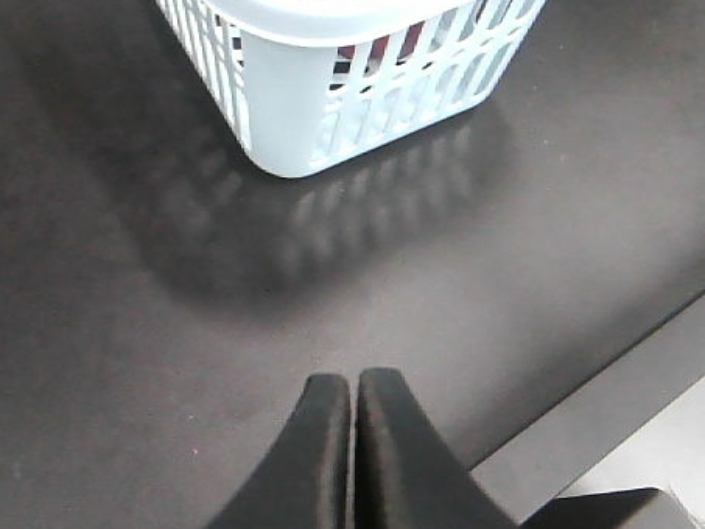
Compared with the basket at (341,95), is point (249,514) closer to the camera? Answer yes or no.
Yes
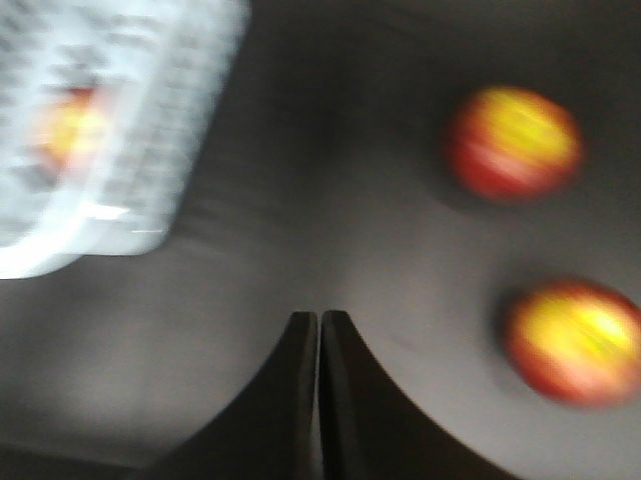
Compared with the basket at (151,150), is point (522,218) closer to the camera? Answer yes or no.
No
